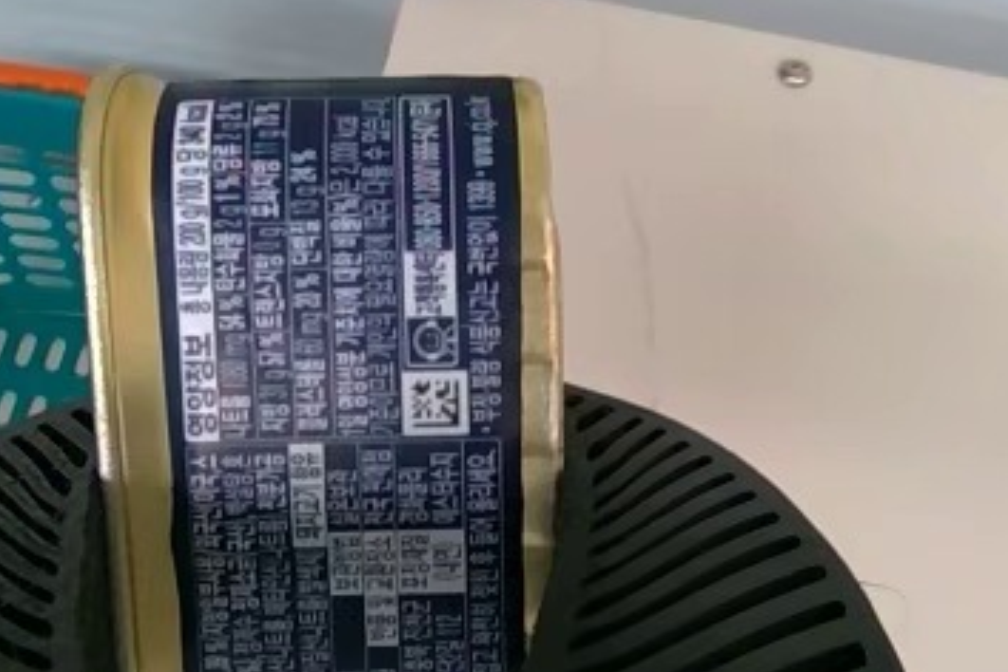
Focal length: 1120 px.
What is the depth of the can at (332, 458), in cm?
11.5
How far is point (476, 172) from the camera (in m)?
0.110
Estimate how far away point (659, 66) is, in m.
0.470
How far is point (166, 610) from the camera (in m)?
0.115
